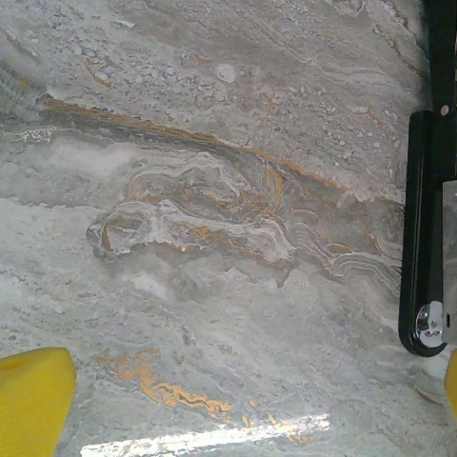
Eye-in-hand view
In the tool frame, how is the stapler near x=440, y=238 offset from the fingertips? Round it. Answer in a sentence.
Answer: Move the gripper 11 cm right, 3 cm down and 13 cm forward.
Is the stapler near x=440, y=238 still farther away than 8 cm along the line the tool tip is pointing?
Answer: yes
